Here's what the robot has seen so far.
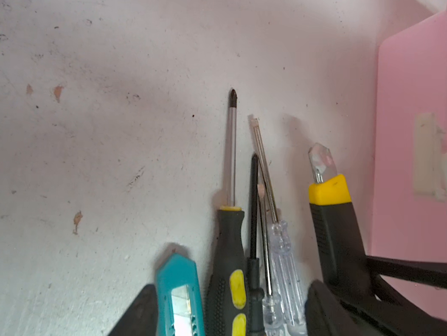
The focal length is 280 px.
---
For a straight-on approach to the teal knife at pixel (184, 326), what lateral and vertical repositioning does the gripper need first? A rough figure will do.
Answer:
left 1 inch, down 3 inches
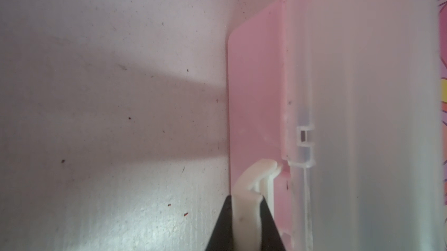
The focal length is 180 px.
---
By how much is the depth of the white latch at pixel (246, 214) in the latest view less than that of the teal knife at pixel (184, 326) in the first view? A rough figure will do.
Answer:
4 inches
